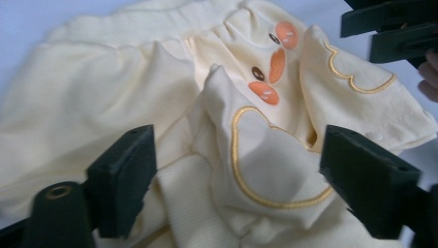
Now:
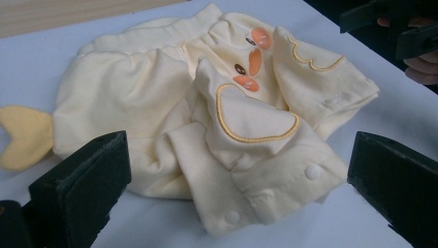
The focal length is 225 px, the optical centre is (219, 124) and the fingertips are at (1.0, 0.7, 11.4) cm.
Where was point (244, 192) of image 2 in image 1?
out of view
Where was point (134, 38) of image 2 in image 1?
[126, 24]
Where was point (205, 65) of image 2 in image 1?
[219, 80]
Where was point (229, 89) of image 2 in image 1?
[249, 116]
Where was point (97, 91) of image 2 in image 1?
[62, 101]
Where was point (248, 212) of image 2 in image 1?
out of view
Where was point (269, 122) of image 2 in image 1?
[300, 175]
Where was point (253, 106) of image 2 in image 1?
[280, 148]
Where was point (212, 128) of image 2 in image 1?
[221, 173]
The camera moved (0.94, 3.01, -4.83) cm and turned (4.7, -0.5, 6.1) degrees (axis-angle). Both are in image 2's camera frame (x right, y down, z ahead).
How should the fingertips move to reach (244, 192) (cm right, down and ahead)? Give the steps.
In image 1: out of view, so can't triangulate
Estimated depth: about 14.1 cm
Right of the camera = (x - centre x) * depth / focal length = (244 - 219) * 14.1 / 225 = 1.6 cm
Down from the camera = (y - centre y) * depth / focal length = (192 - 124) * 14.1 / 225 = 4.3 cm
Offset = (right, down, depth) - fingertips = (1.6, 4.3, 14.1) - (1.0, 0.7, 11.4) = (0.6, 3.6, 2.7) cm
Between the fingers? no
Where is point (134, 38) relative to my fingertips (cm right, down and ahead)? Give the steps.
In image 1: (126, 24)
Lens distortion: small
Without the rotation = (126, 24) rotated by (-4.7, 0.5, -6.1) degrees = (122, 55)
Disparity in y = 55 - 38 = 17 px
Pixels from centre = 55 - 124 = -69 px
Depth = (focal length * move down - pixels from centre * move ahead) / disparity = (225 * 3.01 - (-69) * (-4.83)) / 17 = (677.25 - 333.27) / 17 = 343.98 / 17 = 20.2 cm
Right of the camera = (x - centre x) * depth / focal length = (134 - 219) * 20.2 / 225 = -7.6 cm
Down from the camera = (y - centre y) * depth / focal length = (38 - 124) * 20.2 / 225 = -7.7 cm
Offset = (right, down, depth) - fingertips = (-7.6, -7.7, 20.2) - (1.0, 0.7, 11.4) = (-8.6, -8.4, 8.8) cm
Between the fingers? no
